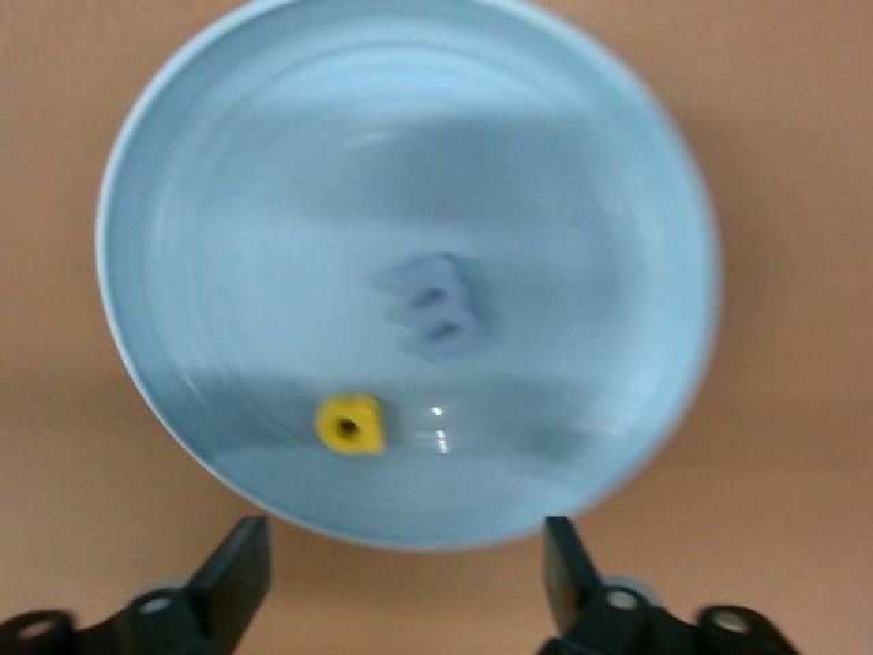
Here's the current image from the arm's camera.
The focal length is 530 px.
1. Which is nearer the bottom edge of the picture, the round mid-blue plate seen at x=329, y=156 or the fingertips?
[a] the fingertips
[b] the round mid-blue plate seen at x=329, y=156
[a] the fingertips
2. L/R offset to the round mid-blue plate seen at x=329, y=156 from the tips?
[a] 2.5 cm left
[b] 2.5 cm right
[a] 2.5 cm left
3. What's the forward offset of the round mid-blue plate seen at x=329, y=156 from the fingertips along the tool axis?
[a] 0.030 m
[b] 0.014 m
[b] 0.014 m
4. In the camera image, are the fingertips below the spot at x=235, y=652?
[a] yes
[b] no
[b] no
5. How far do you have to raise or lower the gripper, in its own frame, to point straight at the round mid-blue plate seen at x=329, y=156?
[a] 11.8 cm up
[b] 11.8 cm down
[a] 11.8 cm up
